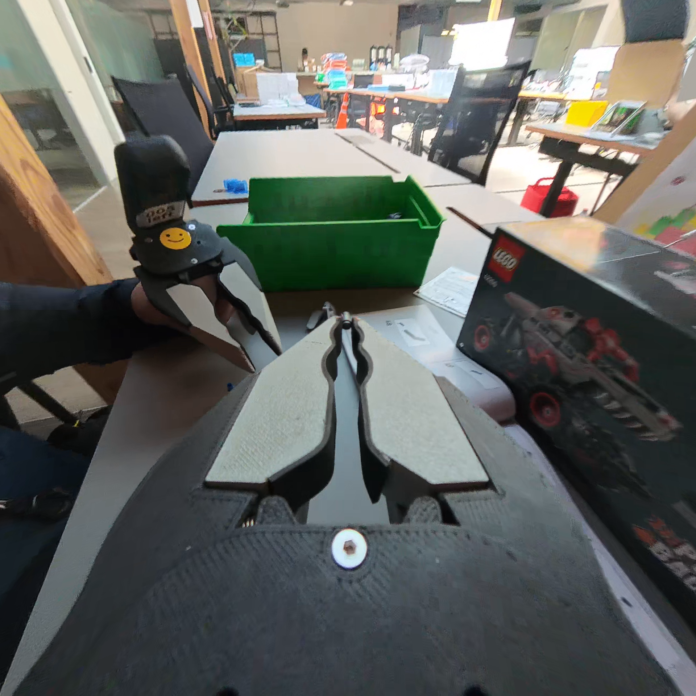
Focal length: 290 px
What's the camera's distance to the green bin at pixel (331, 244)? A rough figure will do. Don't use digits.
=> thirty-eight centimetres
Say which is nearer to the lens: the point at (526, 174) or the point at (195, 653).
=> the point at (195, 653)
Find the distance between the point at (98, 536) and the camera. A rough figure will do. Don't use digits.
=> twenty centimetres
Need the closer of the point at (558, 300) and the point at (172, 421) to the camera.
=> the point at (558, 300)
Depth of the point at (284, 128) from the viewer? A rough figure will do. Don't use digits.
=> two hundred sixty-four centimetres
